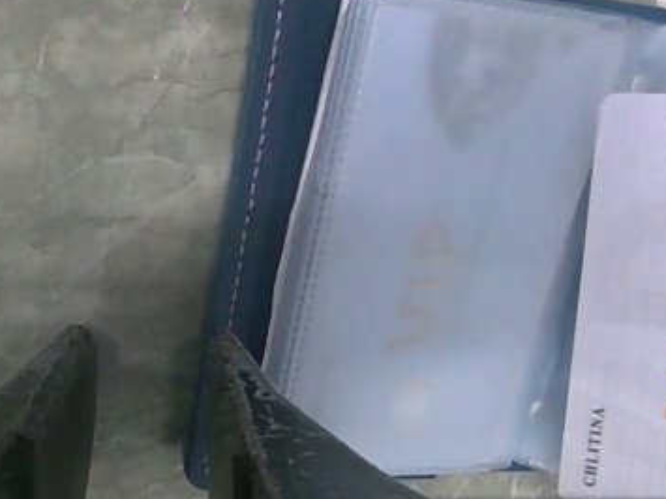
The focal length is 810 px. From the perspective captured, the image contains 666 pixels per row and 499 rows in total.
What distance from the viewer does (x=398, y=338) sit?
160mm

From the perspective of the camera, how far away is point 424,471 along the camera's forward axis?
0.577 ft

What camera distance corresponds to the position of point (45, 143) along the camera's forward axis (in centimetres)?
13.2

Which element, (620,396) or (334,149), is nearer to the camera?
(334,149)

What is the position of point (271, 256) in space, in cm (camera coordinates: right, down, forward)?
(-1.2, 0.1, 14.9)

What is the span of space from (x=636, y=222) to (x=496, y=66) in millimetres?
43

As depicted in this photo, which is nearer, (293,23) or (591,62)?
(293,23)

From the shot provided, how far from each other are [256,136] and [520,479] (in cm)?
10.9

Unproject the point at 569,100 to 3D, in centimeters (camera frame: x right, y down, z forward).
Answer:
(4.2, -2.7, 15.7)

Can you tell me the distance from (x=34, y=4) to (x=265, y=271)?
0.061m

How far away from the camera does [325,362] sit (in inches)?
6.12

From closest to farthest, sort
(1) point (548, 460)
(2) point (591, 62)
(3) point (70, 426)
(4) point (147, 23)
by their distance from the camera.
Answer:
(3) point (70, 426)
(4) point (147, 23)
(2) point (591, 62)
(1) point (548, 460)

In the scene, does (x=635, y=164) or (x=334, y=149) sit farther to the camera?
(x=635, y=164)

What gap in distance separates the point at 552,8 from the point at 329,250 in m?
0.056

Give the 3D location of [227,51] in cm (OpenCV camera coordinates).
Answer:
(-1.9, -3.4, 14.0)

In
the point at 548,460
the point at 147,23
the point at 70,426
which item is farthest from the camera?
the point at 548,460

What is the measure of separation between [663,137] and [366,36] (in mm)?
61

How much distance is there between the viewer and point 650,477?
175mm

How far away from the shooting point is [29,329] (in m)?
0.141

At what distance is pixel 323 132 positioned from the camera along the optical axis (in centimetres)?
14.0

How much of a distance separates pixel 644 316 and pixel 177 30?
10.4 centimetres

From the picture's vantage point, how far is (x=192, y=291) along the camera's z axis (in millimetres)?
152

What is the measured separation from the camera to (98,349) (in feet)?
0.485
